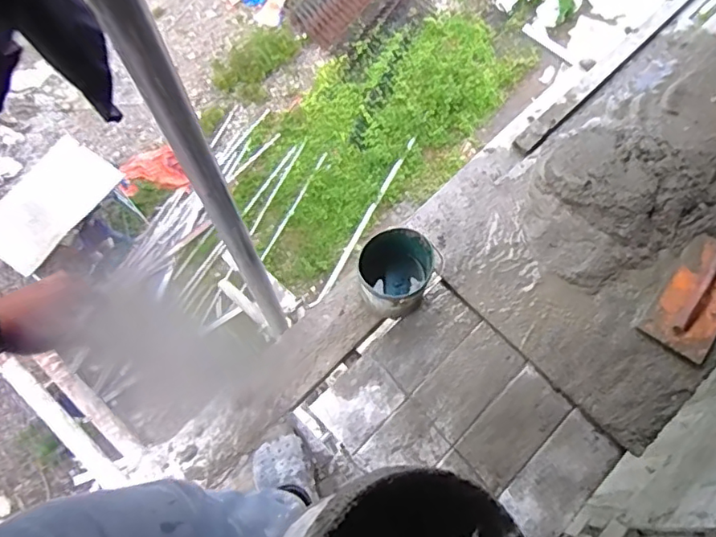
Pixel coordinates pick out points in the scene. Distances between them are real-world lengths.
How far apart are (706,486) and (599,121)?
1.031m

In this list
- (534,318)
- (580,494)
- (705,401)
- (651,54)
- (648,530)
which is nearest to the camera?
(580,494)

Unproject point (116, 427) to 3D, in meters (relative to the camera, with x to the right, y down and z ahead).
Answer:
(-0.596, 0.395, 1.441)

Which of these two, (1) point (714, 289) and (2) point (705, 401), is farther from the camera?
(2) point (705, 401)

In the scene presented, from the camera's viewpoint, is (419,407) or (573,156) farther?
(573,156)

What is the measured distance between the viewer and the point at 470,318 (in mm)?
1427

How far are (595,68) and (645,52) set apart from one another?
0.619ft

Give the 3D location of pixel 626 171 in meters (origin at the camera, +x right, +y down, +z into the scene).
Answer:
(0.713, -0.257, 1.439)

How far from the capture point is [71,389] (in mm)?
1464

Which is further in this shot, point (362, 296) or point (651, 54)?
point (651, 54)

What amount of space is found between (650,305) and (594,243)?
0.210m

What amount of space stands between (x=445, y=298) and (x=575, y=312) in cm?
33.3

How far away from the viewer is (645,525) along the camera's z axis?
156.6cm

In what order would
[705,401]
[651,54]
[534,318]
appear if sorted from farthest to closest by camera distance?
[705,401] → [651,54] → [534,318]

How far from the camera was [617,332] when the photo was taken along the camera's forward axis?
1363mm

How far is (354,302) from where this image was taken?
144.8 centimetres

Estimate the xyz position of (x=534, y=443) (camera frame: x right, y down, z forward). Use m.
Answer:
(0.418, 0.413, 1.294)

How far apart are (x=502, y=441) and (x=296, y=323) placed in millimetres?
601

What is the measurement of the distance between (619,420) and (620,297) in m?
0.316

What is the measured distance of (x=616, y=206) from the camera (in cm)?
142.0

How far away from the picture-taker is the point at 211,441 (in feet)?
4.441

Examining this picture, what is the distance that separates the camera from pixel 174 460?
4.408 ft

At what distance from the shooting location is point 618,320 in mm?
1375
